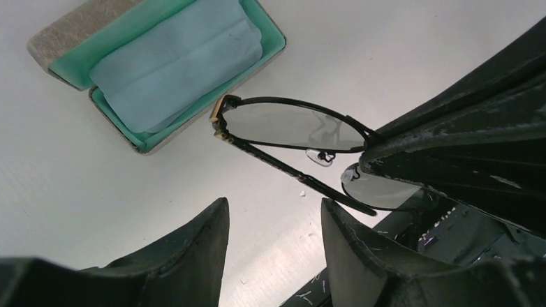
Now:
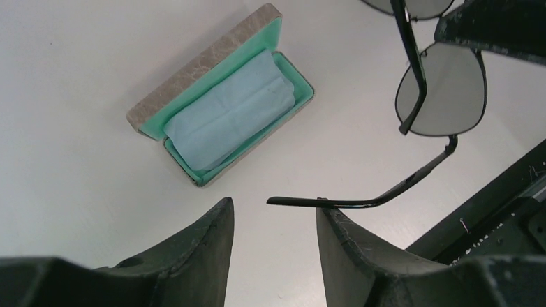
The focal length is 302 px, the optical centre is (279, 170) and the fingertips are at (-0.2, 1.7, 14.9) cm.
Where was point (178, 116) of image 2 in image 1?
[110, 58]
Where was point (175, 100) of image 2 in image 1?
[105, 30]
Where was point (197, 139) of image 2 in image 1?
[138, 92]
